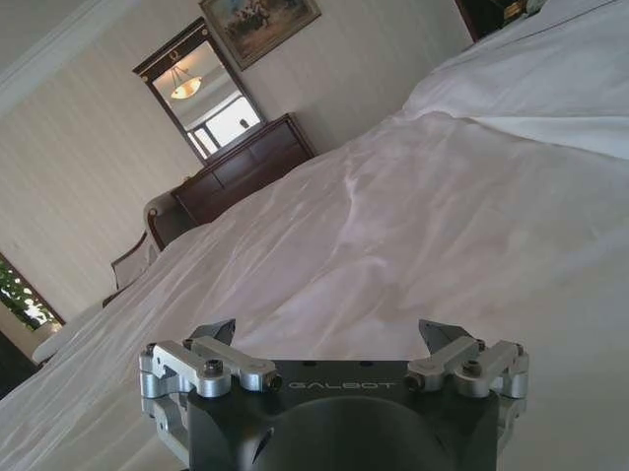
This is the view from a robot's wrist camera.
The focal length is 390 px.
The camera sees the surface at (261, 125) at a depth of 335.9 centimeters.
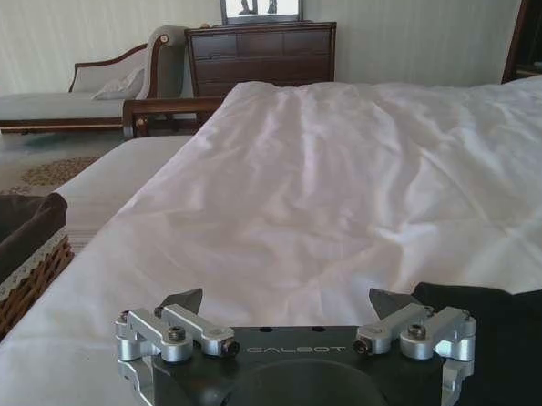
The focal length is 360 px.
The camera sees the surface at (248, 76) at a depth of 288.6 centimeters.
